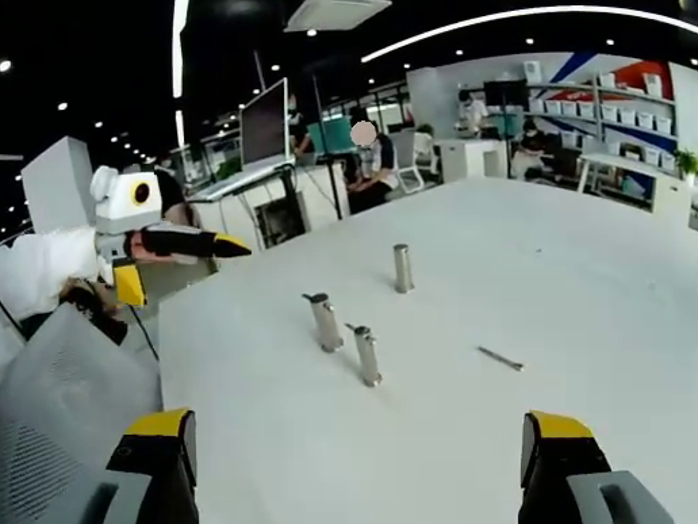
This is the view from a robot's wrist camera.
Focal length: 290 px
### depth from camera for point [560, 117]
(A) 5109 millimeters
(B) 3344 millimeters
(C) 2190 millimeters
B

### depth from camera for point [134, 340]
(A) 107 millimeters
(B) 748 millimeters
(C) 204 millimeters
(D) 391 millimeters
B

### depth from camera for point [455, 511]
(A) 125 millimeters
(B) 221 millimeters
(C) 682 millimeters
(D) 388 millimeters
A

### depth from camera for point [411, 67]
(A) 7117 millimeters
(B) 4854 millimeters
B

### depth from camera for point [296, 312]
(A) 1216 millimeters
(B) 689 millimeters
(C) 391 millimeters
C

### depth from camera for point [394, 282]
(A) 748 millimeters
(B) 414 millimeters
B

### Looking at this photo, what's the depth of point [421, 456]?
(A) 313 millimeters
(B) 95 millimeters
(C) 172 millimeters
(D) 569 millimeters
C

